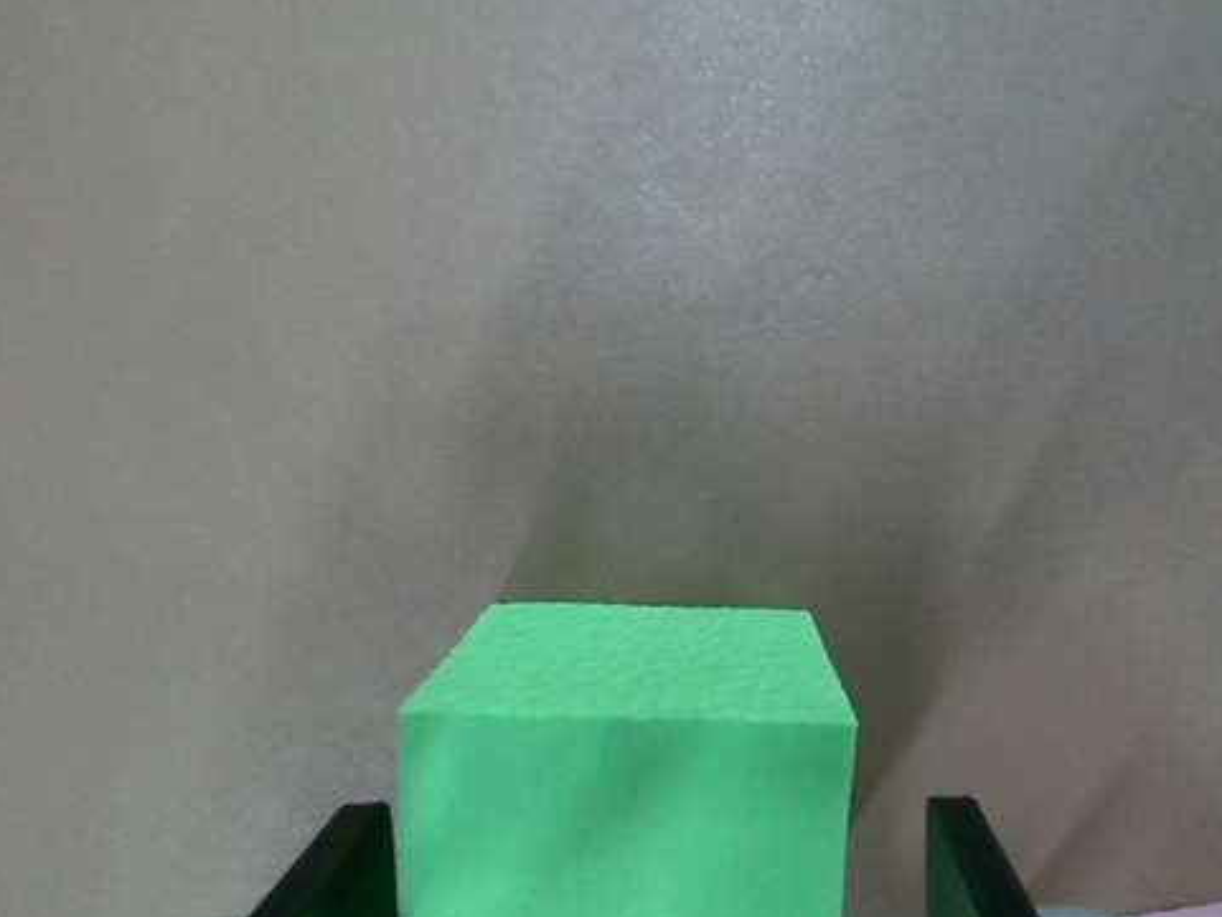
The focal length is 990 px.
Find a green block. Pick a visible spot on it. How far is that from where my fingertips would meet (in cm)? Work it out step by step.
Where the fingertips would meet: at (660, 823), depth: about 16.4 cm
Green block: at (626, 781), depth: about 13.0 cm
Forward = object depth - fingertip depth = 13.0 - 16.4 = -3.4 cm
Right of the fingertips: about -0.2 cm
Down from the fingertips: about -1.8 cm
Distance = sqrt(forward^2 + right^2 + down^2) = sqrt((-3.4)^2 + (-0.2)^2 + (-1.8)^2) = 3.9 cm
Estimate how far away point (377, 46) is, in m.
0.170
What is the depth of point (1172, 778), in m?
0.191
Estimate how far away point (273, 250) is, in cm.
17.4
